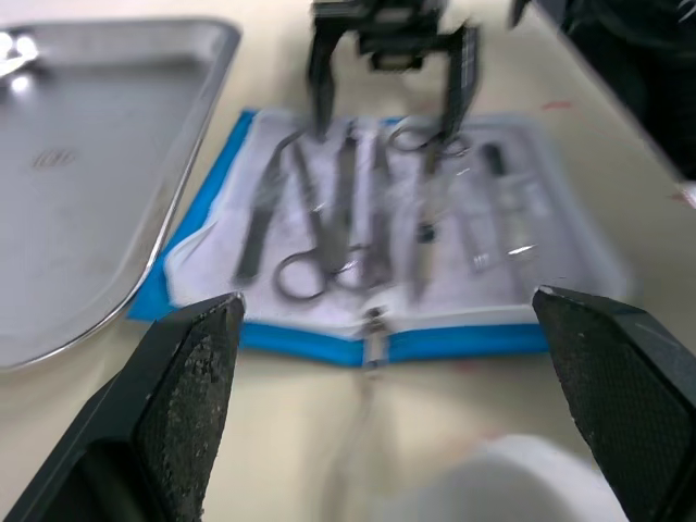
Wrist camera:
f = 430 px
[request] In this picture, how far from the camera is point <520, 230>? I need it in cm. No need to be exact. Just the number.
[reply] 19
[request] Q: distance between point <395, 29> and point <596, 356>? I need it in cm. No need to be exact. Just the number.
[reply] 23
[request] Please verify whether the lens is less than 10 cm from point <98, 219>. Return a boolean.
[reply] False
